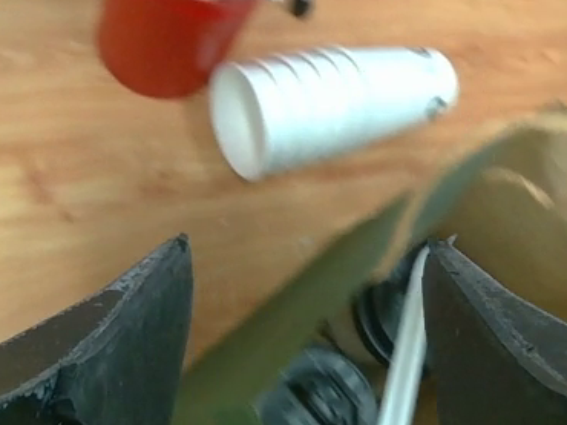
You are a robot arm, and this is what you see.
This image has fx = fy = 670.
* **the cup at (x=308, y=105) width, estimated:** 0.082 m
* **the cup at (x=308, y=105) length:** 0.208 m
* **the cup at (x=308, y=105) camera range:** 0.484 m
